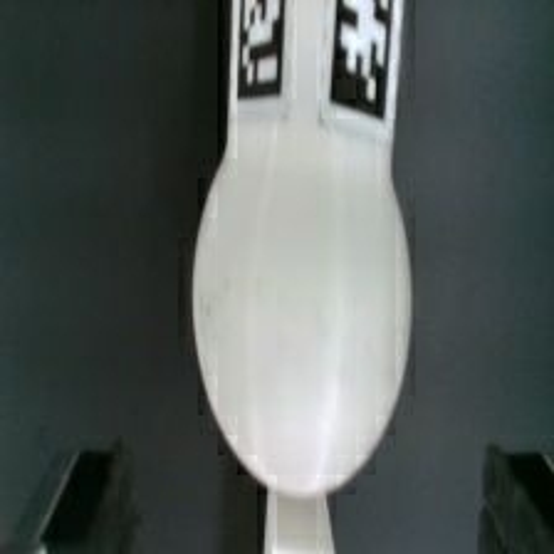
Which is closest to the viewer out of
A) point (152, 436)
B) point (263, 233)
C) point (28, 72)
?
point (263, 233)

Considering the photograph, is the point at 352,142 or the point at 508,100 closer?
the point at 352,142

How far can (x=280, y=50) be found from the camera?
0.091 metres

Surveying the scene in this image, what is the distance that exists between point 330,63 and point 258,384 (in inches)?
1.74

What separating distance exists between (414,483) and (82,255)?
0.443ft

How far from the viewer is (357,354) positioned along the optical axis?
87 millimetres

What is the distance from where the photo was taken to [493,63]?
5.31 inches

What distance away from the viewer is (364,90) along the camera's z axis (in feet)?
0.311

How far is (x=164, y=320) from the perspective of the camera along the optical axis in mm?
142

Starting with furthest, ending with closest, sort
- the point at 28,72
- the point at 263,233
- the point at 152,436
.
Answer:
the point at 152,436 → the point at 28,72 → the point at 263,233

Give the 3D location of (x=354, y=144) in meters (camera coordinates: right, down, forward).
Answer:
(0.017, -0.017, 0.091)

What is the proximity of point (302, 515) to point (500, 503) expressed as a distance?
0.072m

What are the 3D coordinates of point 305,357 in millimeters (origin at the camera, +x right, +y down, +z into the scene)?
(5, 11, 86)

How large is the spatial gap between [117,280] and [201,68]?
0.170 feet

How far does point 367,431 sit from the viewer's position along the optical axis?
0.094m

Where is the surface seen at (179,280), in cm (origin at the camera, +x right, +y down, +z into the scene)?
(-3.7, 0.2, 14.1)

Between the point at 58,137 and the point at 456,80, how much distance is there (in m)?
0.135

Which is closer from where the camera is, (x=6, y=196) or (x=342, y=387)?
(x=342, y=387)

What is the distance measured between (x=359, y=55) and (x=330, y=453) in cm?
5.4

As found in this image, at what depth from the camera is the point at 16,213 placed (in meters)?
0.134

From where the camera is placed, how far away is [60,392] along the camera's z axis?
0.475 ft

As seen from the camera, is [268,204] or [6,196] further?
[6,196]

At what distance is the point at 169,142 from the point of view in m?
0.133
